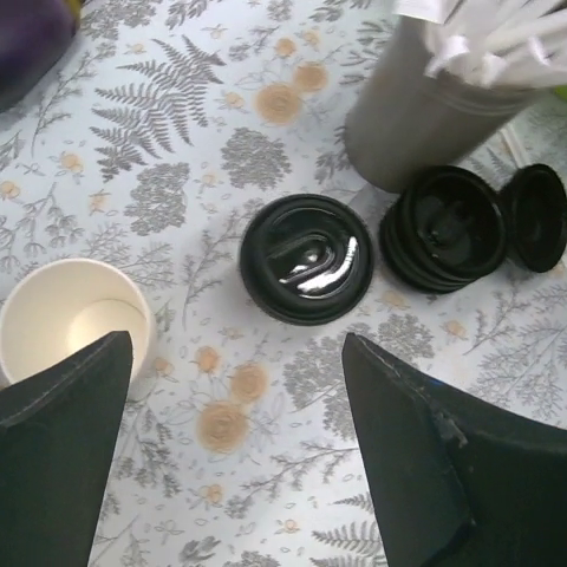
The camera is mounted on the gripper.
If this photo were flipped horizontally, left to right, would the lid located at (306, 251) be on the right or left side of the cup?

left

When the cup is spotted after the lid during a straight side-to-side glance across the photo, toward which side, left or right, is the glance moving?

left

